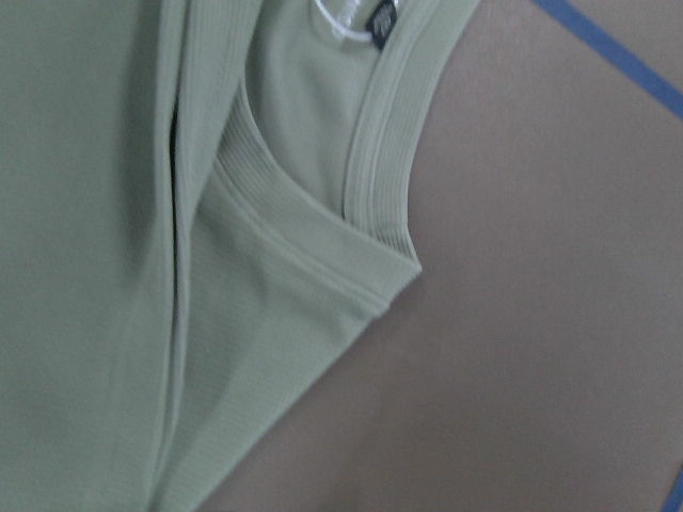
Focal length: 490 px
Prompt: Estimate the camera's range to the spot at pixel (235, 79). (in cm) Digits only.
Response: 18.0

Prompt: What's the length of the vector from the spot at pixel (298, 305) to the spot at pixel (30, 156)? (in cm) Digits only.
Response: 10.7

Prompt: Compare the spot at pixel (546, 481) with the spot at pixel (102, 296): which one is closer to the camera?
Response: spot at pixel (102, 296)

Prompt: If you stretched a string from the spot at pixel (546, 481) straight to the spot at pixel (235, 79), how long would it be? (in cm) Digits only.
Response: 21.9

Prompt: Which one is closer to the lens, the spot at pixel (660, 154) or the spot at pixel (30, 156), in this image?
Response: spot at pixel (30, 156)

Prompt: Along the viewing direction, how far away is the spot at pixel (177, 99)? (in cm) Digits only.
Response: 17.5

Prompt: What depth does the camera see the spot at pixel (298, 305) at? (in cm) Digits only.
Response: 19.1

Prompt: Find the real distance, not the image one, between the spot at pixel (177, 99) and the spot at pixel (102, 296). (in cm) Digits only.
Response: 7.5

